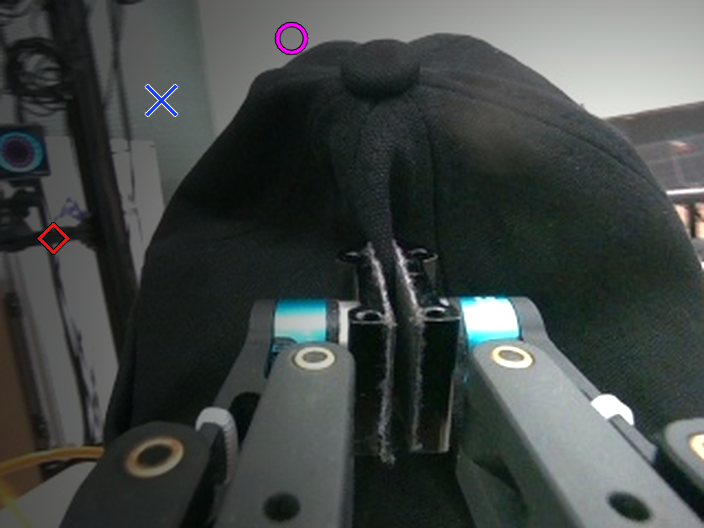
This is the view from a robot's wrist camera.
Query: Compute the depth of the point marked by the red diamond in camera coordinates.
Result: 1.21m
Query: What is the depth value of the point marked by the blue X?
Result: 3.17m
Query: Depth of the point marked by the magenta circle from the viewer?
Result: 3.18m
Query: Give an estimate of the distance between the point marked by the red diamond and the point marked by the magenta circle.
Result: 2.48m
